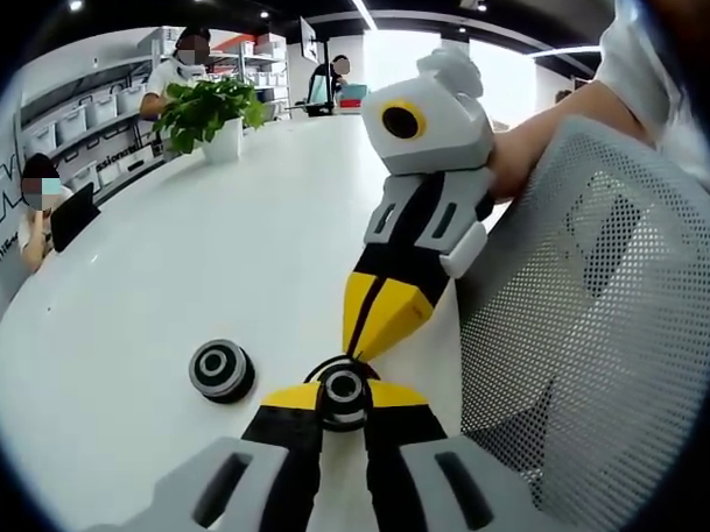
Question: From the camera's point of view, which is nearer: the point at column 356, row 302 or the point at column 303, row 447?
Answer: the point at column 303, row 447

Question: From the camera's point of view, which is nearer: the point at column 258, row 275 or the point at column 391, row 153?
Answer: the point at column 391, row 153

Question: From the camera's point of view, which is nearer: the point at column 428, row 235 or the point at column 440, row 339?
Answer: the point at column 428, row 235

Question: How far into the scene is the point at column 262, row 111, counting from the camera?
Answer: about 22.5 inches

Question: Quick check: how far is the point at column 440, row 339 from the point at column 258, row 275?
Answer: about 6.7 inches

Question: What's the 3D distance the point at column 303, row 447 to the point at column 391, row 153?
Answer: about 6.5 inches

